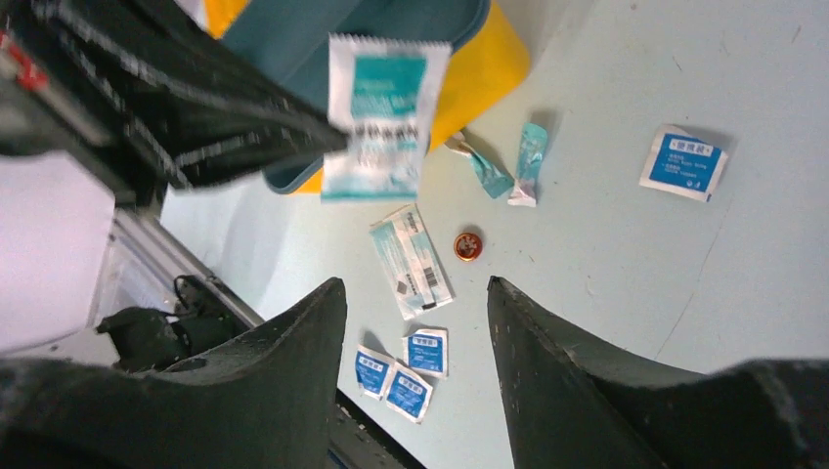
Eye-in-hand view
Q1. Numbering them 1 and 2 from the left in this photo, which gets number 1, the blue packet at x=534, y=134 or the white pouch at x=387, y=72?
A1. the white pouch

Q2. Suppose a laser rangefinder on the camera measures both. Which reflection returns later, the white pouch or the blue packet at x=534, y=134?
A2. the blue packet

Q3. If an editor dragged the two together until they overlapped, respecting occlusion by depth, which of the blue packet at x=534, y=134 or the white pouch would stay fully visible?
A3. the white pouch

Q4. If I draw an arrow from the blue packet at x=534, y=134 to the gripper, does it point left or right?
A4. left

